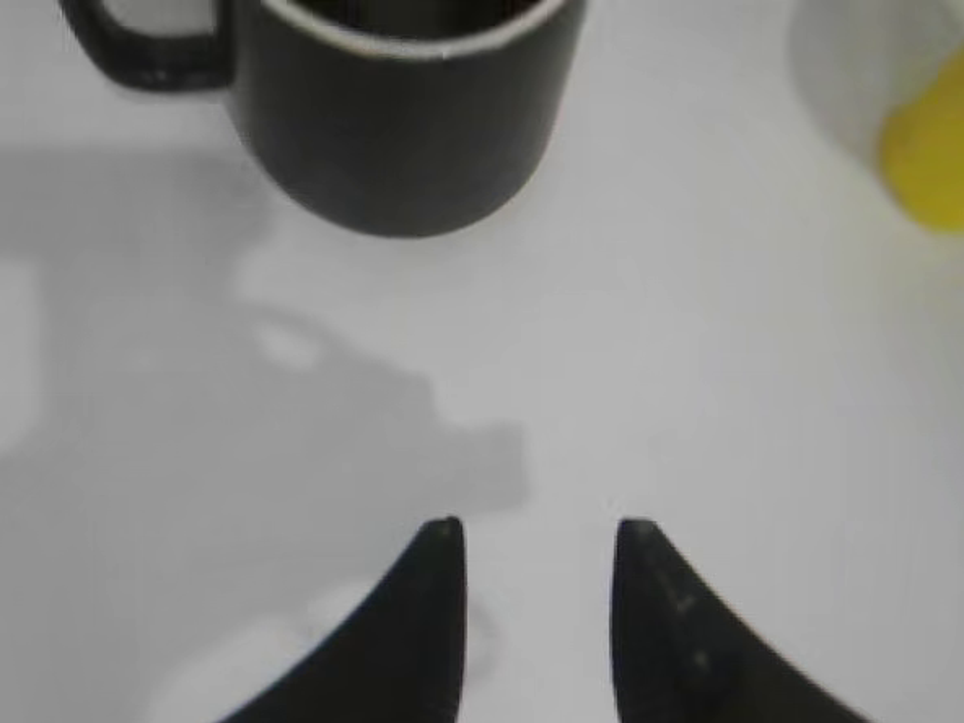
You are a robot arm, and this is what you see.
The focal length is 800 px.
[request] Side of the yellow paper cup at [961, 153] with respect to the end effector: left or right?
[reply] Right
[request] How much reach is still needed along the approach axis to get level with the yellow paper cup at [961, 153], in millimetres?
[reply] About 136 mm
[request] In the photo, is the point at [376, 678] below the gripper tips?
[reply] Yes
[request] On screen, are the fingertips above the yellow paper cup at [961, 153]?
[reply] No
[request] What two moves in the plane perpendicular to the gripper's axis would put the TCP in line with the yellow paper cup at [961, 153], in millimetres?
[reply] Right 121 mm, up 49 mm
